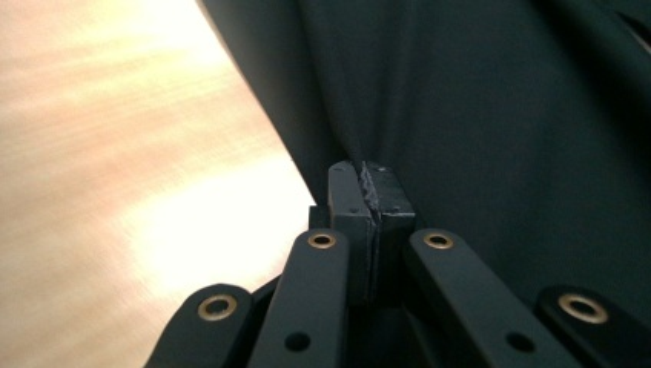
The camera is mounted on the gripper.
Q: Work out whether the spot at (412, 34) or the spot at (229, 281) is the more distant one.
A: the spot at (412, 34)
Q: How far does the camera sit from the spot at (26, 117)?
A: approx. 12 cm
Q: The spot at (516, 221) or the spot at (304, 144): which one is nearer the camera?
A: the spot at (304, 144)
